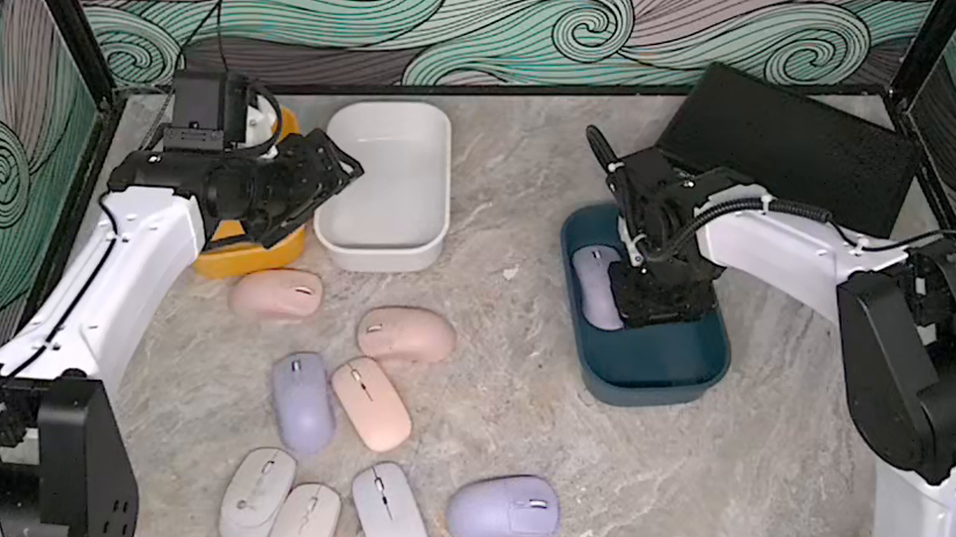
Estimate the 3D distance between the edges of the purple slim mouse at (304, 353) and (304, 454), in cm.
10.6
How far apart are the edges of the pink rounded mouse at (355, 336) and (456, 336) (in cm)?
11.6
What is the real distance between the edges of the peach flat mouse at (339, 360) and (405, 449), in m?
0.120
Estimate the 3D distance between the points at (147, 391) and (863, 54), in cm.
107.8
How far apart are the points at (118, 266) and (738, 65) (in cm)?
97.1
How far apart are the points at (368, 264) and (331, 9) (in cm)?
37.7
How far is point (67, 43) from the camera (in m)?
1.179
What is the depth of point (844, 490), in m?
0.870
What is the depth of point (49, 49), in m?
1.136
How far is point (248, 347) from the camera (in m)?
0.978
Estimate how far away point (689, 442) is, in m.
0.903
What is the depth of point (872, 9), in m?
1.181
